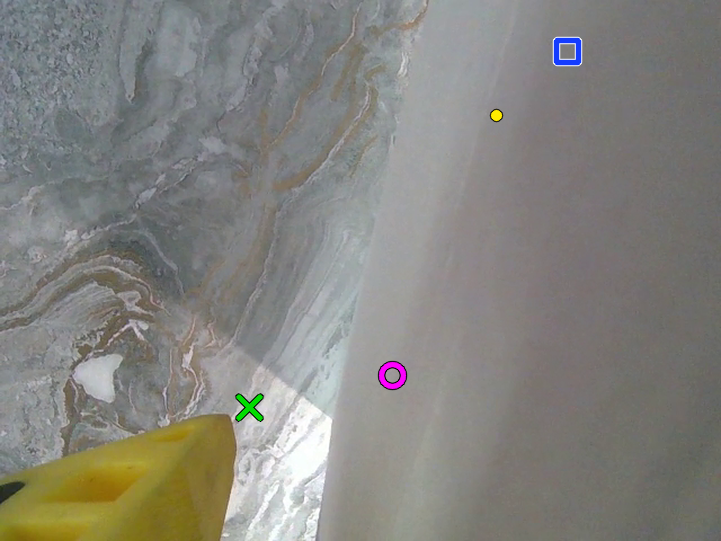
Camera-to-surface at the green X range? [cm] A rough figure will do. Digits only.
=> 19
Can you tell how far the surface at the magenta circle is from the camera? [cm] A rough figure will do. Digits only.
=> 19
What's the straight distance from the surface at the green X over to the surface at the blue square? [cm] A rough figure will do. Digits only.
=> 19
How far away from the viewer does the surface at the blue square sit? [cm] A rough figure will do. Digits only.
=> 18
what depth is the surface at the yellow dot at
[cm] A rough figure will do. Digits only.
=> 18
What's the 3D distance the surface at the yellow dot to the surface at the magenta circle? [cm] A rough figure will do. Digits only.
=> 12
